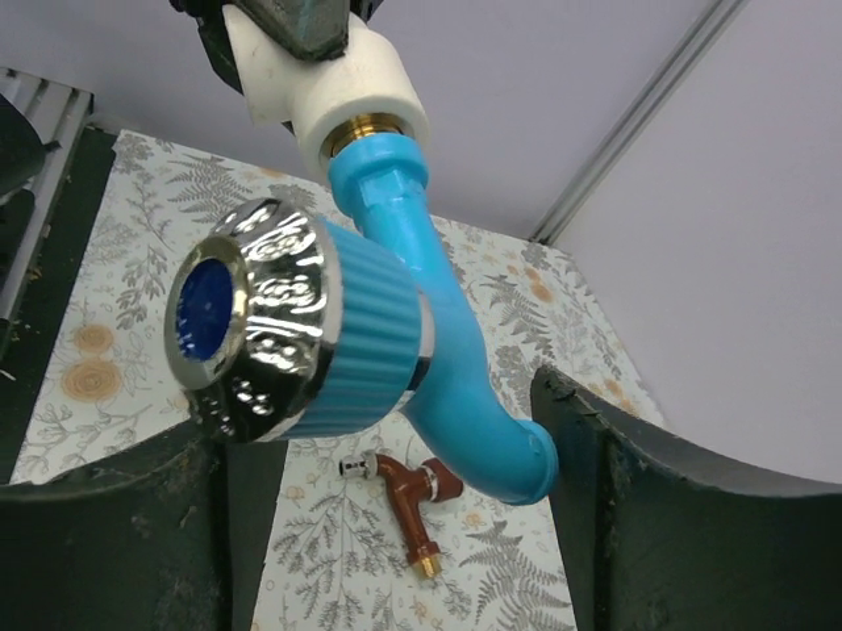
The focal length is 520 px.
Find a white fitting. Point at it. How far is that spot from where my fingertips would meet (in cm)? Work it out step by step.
Where the fingertips would meet: pixel (411, 378), depth ≈ 14.9 cm
White fitting: pixel (317, 95), depth ≈ 13.6 cm
Ahead = object depth - fingertip depth = 13.6 - 14.9 = -1.3 cm
Right of the fingertips ≈ -2.5 cm
Down from the fingertips ≈ -7.6 cm
Total distance = sqrt(ahead^2 + right^2 + down^2) = sqrt((-1.3)^2 + (-2.5)^2 + (-7.6)^2) = 8.1 cm
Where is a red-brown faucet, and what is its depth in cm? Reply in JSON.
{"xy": [430, 483], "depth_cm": 43.2}
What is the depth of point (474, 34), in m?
0.666
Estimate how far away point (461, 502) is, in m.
0.466
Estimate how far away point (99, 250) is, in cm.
47.1
